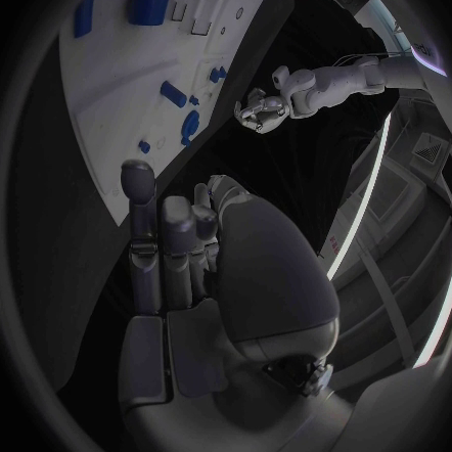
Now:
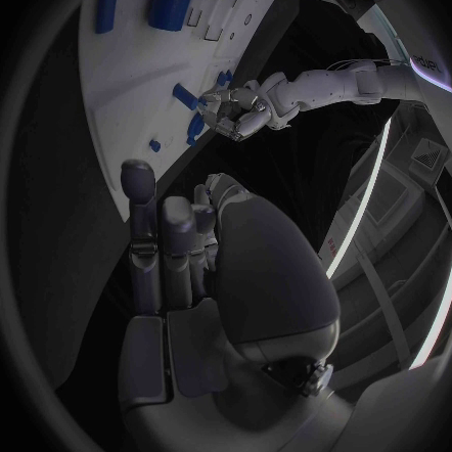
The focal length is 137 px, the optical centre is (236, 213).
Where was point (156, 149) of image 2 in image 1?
[146, 151]
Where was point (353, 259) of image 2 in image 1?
[355, 256]
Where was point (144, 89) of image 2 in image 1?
[129, 89]
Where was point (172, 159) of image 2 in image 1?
[166, 160]
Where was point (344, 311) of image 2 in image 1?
[344, 309]
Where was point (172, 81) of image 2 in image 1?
[159, 79]
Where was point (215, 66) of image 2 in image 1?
[206, 63]
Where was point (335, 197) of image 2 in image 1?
[336, 195]
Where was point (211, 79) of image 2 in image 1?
[203, 76]
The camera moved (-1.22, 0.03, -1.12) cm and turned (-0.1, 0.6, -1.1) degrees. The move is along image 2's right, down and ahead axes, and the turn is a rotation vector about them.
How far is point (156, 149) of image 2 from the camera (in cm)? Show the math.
Same point in image 1: (146, 151)
Lens distortion: too large to triangulate
Depth ≈ 17.5 cm
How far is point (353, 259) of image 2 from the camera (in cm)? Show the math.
Same point in image 1: (355, 256)
Lens distortion: too large to triangulate
Depth ≈ 187.1 cm
